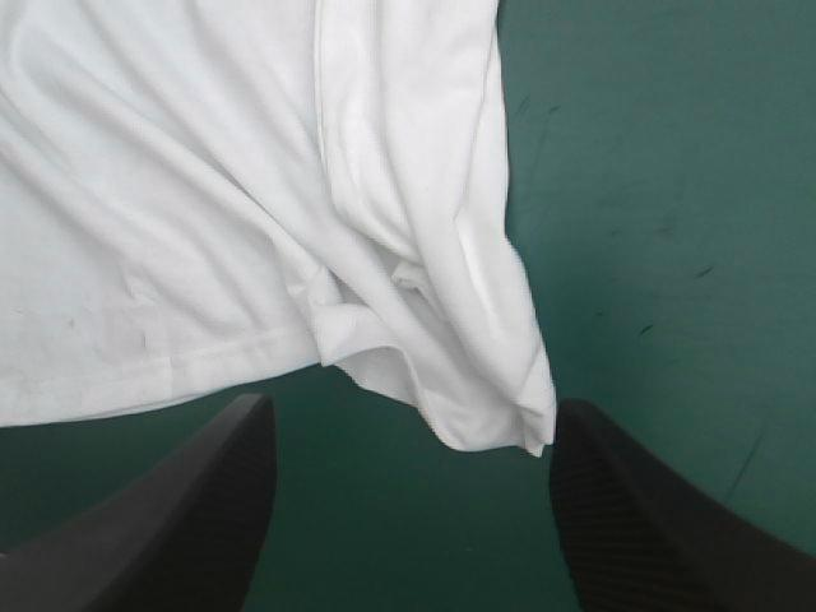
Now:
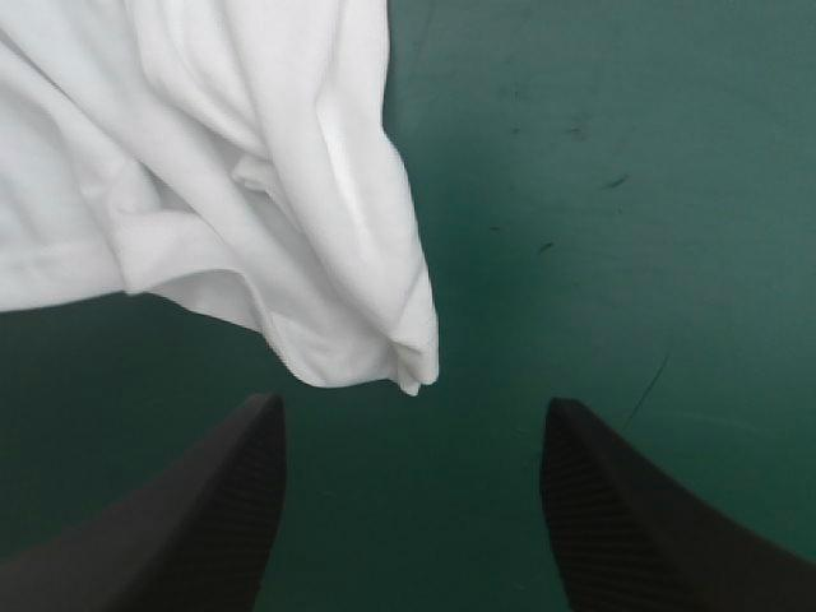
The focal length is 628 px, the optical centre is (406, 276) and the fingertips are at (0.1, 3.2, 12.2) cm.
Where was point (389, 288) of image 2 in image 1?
[514, 361]
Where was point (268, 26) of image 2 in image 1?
[420, 166]
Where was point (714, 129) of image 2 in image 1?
[787, 223]
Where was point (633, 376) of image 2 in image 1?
[732, 445]
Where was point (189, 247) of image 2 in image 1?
[364, 330]
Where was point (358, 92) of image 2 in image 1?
[486, 209]
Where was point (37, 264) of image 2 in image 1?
[260, 345]
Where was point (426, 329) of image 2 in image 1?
[546, 395]
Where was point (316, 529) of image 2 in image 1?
[460, 580]
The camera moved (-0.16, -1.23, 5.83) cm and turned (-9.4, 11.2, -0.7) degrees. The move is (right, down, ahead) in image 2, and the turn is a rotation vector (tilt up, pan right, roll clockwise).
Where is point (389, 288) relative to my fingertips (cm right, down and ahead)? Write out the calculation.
In image 1: (514, 361)
Lens distortion: small
Corrected for the turn = (514, 361) rotated by (9.4, -11.2, 0.7) degrees = (389, 257)
Disparity in y = 257 - 288 = -31 px
Pixels from centre = 257 - 276 = -19 px
Depth = (focal length * move down - pixels from centre * move ahead) / disparity = (628 * (-1.23) - (-19) * 5.83) / (-31) = (-772.44 - (-110.77)) / (-31) = -661.67 / (-31) = 21.3 cm
Right of the camera = (x - centre x) * depth / focal length = (389 - 406) * 21.3 / 628 = -0.6 cm
Down from the camera = (y - centre y) * depth / focal length = (288 - 276) * 21.3 / 628 = 0.4 cm
From the fingertips = (right, down, depth) - fingertips = (-0.6, 0.4, 21.3) - (0.1, 3.2, 12.2) = (-0.7, -2.8, 9.1) cm
Would closing now pinch that exact spot? no
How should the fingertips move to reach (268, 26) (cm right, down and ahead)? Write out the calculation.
In image 1: (420, 166)
Lens distortion: small
Corrected for the turn = (420, 166) rotated by (9.4, -11.2, 0.7) degrees = (296, 52)
Disparity in x = 296 - 268 = 28 px
Pixels from centre = 296 - 406 = -110 px
Depth = (focal length * move right - pixels from centre * move ahead) / disparity = (628 * (-0.16) - (-110) * 5.83) / 28 = (-100.48 - (-641.3)) / 28 = 540.82 / 28 = 19.3 cm
Right of the camera = (x - centre x) * depth / focal length = (268 - 406) * 19.3 / 628 = -4.2 cm
Down from the camera = (y - centre y) * depth / focal length = (26 - 276) * 19.3 / 628 = -7.7 cm
From the fingertips = (right, down, depth) - fingertips = (-4.2, -7.7, 19.3) - (0.1, 3.2, 12.2) = (-4.3, -10.9, 7.1) cm
Would closing now pinch that exact spot? no
